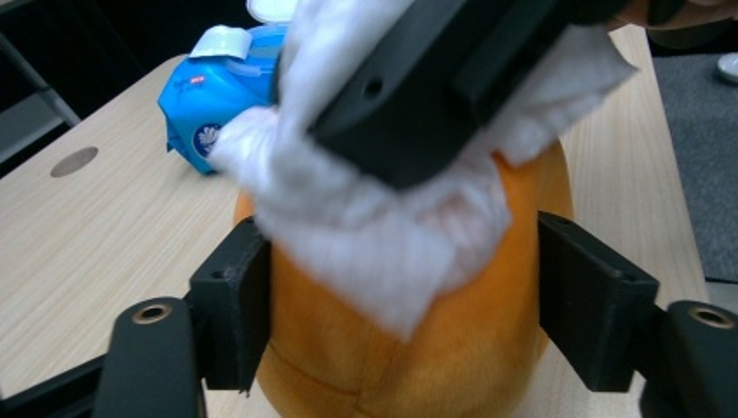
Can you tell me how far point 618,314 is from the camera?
67 millimetres

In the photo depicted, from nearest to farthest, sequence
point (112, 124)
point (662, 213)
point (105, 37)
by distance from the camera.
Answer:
point (662, 213)
point (112, 124)
point (105, 37)

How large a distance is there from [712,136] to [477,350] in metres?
1.407

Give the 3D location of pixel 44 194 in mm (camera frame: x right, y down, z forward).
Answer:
(-312, -15, 359)

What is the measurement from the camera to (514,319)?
2.95 inches

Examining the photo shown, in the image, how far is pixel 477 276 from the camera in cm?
8.4

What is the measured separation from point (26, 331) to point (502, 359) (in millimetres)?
293

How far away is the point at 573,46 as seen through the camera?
0.069 meters

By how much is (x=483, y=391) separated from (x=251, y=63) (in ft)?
0.900

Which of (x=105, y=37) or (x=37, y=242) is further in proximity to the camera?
(x=105, y=37)

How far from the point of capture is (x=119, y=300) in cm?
23.6

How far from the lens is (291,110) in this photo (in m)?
0.053

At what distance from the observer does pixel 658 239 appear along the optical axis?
184 mm

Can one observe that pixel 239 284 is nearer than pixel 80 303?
Yes

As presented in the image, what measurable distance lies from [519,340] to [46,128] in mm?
2216

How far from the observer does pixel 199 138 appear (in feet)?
0.928

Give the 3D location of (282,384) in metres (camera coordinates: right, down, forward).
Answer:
(-0.018, 0.037, 0.081)

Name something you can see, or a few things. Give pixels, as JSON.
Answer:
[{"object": "wipe", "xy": [366, 235]}]
